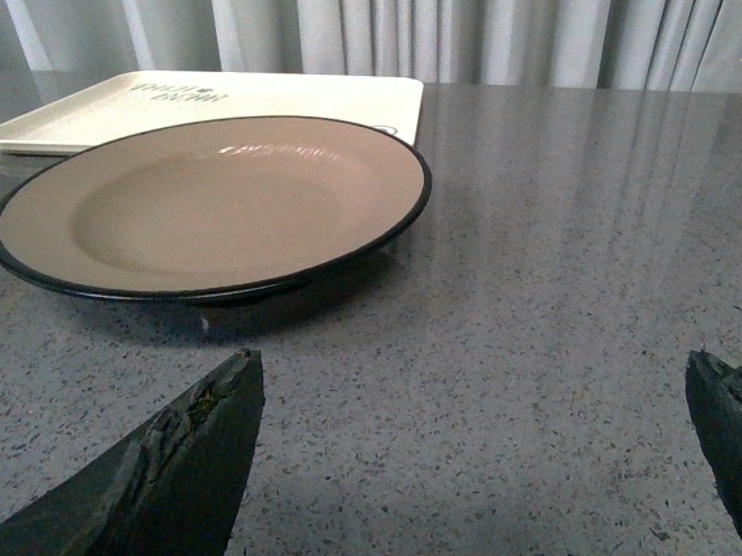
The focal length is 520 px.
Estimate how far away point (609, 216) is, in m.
0.373
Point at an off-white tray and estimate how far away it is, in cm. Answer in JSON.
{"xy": [132, 104], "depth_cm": 59.7}
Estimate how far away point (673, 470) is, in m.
0.190
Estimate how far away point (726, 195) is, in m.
0.408
